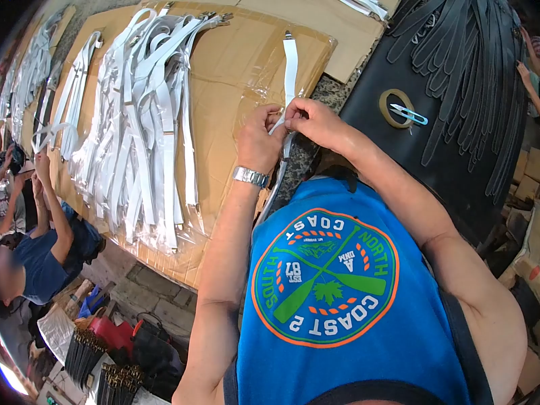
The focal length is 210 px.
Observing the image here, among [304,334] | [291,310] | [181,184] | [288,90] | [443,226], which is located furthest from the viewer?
[181,184]

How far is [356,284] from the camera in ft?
0.676

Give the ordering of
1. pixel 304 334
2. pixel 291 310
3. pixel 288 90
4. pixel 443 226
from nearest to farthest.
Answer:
pixel 304 334 < pixel 291 310 < pixel 443 226 < pixel 288 90

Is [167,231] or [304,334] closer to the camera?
[304,334]

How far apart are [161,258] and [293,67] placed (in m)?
0.621

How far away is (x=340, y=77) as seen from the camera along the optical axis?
371 millimetres

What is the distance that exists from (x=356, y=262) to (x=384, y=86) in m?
0.450

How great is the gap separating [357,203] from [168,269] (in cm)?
57.9

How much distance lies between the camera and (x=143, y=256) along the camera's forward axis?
582mm

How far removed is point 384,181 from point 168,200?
1.550 ft

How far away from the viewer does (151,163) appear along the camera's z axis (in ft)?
1.469

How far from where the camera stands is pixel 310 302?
205 mm

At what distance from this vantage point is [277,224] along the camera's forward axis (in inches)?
12.90

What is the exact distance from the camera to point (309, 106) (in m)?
0.312

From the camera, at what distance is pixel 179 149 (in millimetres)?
447

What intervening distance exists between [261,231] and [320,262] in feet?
0.419

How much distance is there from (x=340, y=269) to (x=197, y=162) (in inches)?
14.93

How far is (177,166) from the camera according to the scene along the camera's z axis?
461 millimetres

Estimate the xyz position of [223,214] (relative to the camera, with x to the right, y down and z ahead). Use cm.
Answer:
(-7.7, 2.0, 33.6)

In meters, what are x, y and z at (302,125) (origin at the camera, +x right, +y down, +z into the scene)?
(0.051, -0.125, 0.315)

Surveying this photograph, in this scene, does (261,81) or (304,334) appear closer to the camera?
(304,334)

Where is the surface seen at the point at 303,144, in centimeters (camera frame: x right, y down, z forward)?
(7.4, -13.2, 45.1)
